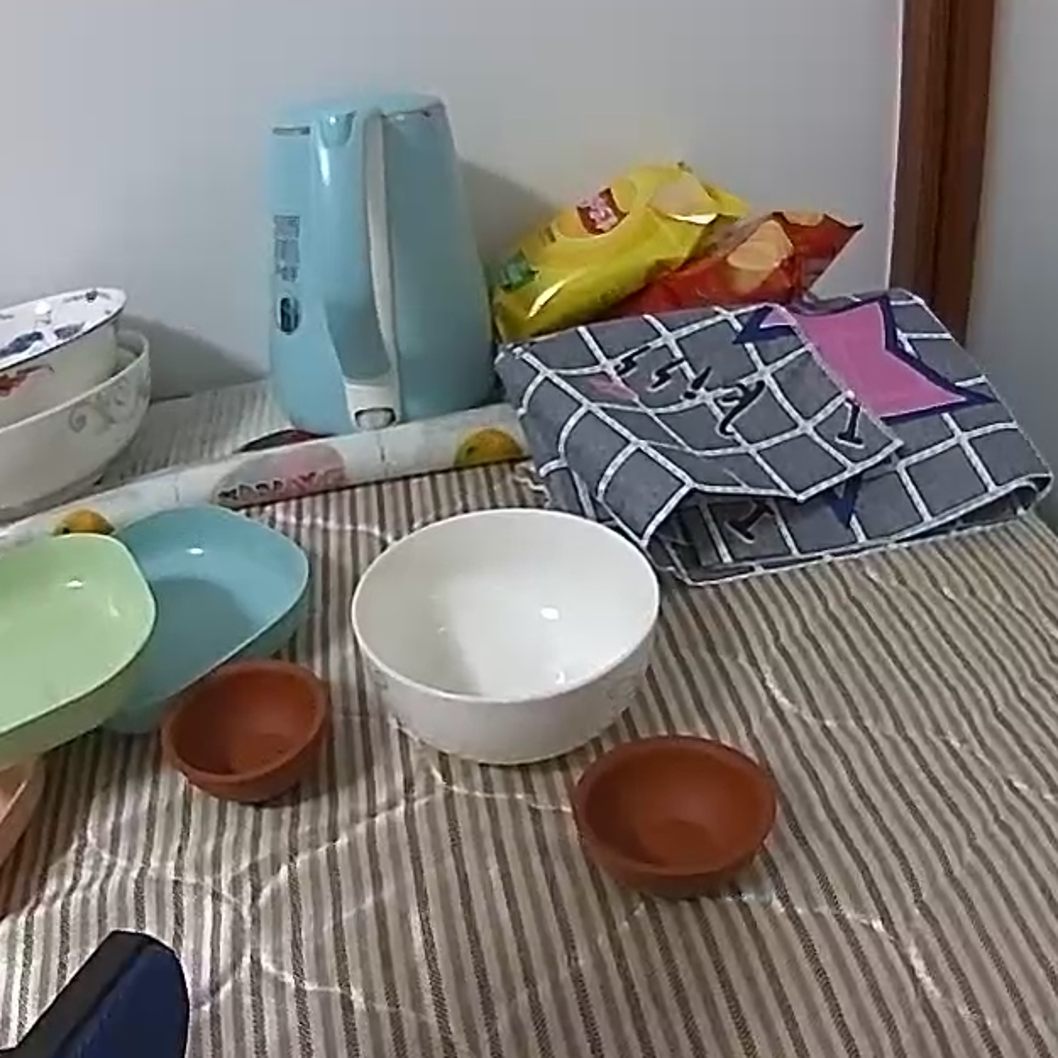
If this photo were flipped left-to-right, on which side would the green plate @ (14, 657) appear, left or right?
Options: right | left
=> right
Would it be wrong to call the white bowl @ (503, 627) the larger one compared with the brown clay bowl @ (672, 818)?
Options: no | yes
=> no
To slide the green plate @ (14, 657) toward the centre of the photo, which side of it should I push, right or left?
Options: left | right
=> left
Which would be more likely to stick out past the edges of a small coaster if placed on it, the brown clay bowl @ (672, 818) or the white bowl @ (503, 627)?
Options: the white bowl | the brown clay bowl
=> the white bowl
